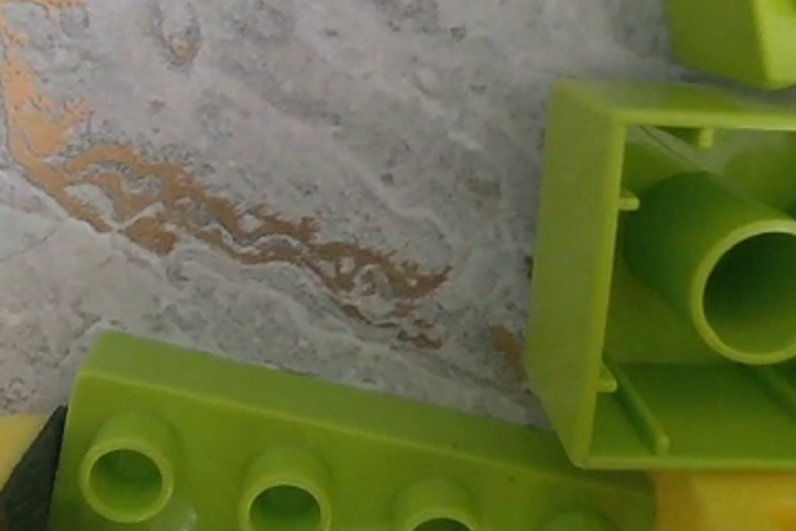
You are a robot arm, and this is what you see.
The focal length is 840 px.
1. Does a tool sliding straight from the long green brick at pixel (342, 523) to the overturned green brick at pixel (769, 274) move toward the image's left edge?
no
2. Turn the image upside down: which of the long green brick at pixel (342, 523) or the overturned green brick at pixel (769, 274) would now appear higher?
the long green brick
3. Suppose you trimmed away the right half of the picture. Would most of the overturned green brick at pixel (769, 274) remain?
no
